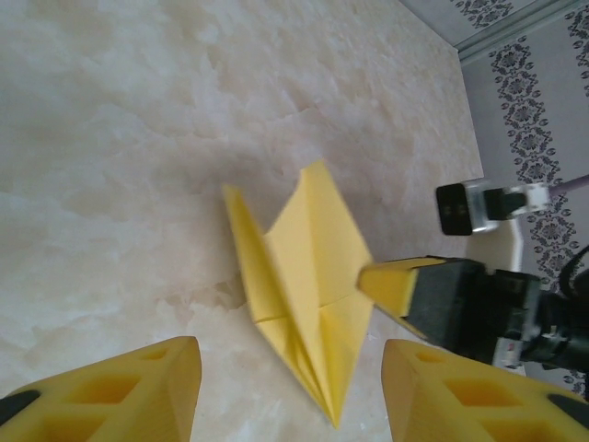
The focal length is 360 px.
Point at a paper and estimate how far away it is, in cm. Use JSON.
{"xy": [301, 267], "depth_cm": 23.5}
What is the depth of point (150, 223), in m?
0.229
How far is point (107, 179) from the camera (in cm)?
21.6
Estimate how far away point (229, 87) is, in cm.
29.6
